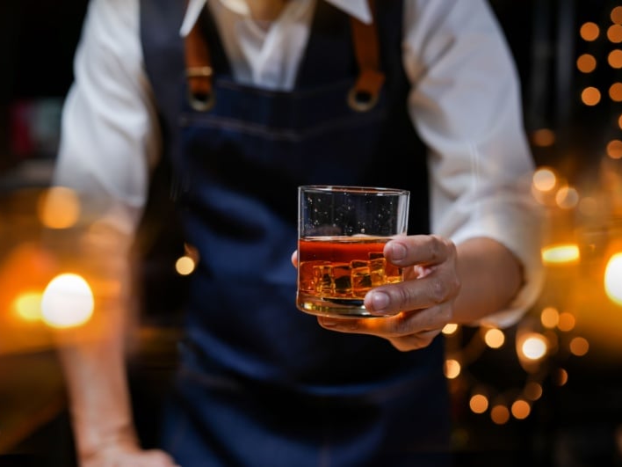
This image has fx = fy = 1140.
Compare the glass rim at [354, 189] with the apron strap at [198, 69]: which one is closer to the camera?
The glass rim
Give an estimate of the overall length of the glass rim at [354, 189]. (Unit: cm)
8.6 cm
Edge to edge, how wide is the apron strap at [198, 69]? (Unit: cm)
2.5 cm
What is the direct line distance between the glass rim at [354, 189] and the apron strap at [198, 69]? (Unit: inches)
10.9 in
